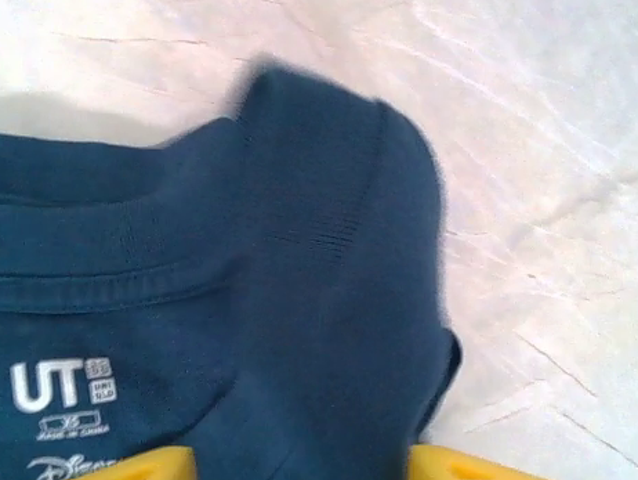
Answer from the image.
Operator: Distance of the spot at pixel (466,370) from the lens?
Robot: approx. 0.184 meters
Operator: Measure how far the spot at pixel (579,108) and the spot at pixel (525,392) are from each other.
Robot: approx. 0.106 meters
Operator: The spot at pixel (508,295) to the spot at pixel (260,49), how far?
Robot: approx. 0.119 meters
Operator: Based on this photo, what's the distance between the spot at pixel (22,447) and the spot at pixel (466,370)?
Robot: approx. 0.135 meters
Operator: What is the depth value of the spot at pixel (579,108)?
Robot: approx. 0.207 meters
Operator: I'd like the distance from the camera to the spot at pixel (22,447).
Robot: approx. 0.123 meters
